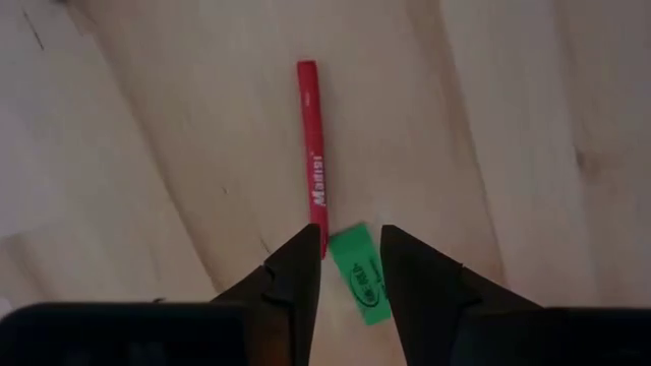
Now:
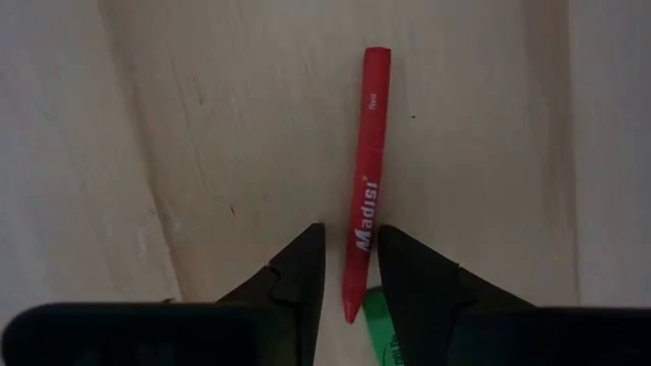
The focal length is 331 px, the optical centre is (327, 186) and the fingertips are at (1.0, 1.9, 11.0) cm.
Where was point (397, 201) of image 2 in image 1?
[339, 166]
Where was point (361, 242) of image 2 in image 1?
[318, 199]
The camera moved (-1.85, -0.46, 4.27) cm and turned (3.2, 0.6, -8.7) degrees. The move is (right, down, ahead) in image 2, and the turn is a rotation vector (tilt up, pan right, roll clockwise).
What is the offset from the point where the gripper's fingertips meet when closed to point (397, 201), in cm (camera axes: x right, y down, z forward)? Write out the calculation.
Match in image 1: (339, 166)
Lens distortion: small
Without the rotation = (339, 166) rotated by (-3.2, -0.6, 8.7) degrees = (337, 186)
Shift in x = 337 - 397 = -60 px
Pixels from centre = 337 - 327 = 10 px
Depth = (focal length * move right - pixels from centre * move ahead) / shift = (331 * (-1.85) - 10 * 4.27) / (-60) = (-612.35 - 42.7) / (-60) = -655.05 / (-60) = 10.9 cm
Right of the camera = (x - centre x) * depth / focal length = (397 - 327) * 10.9 / 331 = 2.3 cm
Down from the camera = (y - centre y) * depth / focal length = (201 - 186) * 10.9 / 331 = 0.5 cm
From the fingertips = (right, down, depth) - fingertips = (2.3, 0.5, 10.9) - (1.0, 1.9, 11.0) = (1.3, -1.4, -0.1) cm
If I closed now, would that point be between the fingertips? maybe
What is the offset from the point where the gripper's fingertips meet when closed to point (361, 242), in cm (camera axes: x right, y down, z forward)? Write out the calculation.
Match in image 1: (318, 199)
Lens distortion: small
Without the rotation = (318, 199) rotated by (-3.2, -0.6, 8.7) degrees = (311, 216)
Shift in x = 311 - 361 = -50 px
Pixels from centre = 311 - 327 = -16 px
Depth = (focal length * move right - pixels from centre * move ahead) / shift = (331 * (-1.85) - (-16) * 4.27) / (-50) = (-612.35 - (-68.32)) / (-50) = -544.03 / (-50) = 10.9 cm
Right of the camera = (x - centre x) * depth / focal length = (361 - 327) * 10.9 / 331 = 1.1 cm
Down from the camera = (y - centre y) * depth / focal length = (242 - 186) * 10.9 / 331 = 1.8 cm
From the fingertips = (right, down, depth) - fingertips = (1.1, 1.8, 10.9) - (1.0, 1.9, 11.0) = (0.1, -0.1, -0.1) cm
If I closed now, would that point be between the fingertips? yes
